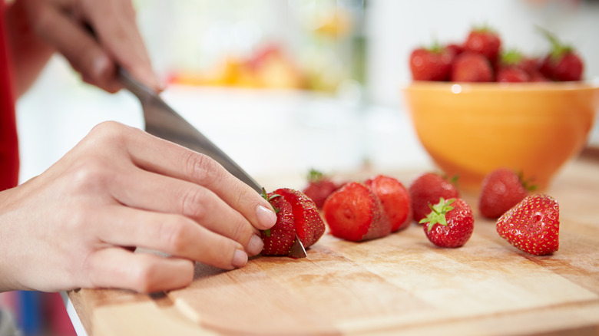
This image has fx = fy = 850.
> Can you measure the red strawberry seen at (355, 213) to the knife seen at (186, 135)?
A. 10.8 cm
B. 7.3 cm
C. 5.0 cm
A
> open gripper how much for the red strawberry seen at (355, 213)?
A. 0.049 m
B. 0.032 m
B
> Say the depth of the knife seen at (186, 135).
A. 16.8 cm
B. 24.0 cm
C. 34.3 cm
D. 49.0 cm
D
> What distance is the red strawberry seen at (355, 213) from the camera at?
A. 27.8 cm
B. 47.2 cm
B
